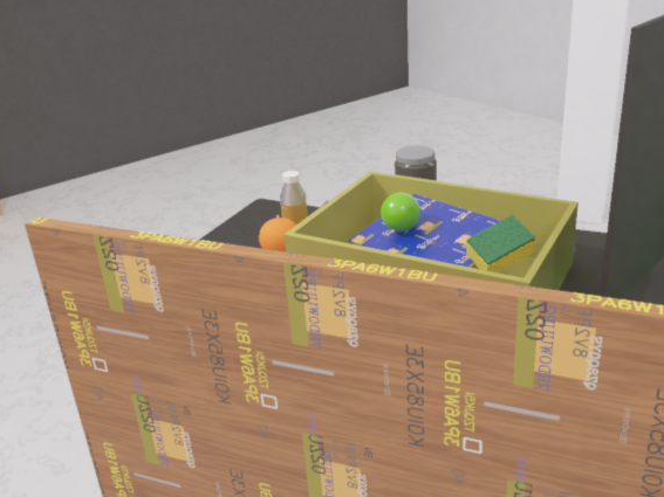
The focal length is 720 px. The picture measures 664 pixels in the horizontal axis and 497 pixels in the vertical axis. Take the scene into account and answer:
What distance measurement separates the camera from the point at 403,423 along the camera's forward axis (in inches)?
28.93

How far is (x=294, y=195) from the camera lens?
4.415 feet

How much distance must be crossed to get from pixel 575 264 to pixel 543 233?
0.081 m

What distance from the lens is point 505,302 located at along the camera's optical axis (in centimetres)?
62.3

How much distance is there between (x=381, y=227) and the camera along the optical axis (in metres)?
1.254

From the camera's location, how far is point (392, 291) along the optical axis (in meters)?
0.666

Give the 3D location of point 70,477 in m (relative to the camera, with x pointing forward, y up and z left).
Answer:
(2.108, -0.655, 0.742)

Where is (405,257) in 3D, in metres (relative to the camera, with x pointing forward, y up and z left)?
(1.056, -0.014, -0.110)

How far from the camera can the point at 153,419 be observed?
2.924ft

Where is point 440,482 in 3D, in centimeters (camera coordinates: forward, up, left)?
(75.1, -24.7, -11.5)

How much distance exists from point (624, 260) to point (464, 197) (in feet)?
1.399

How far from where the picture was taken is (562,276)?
1183 mm

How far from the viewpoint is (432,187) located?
131.3 cm

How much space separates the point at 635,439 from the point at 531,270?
15.36 inches

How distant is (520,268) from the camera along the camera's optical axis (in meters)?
1.239

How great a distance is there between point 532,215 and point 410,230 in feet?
0.720
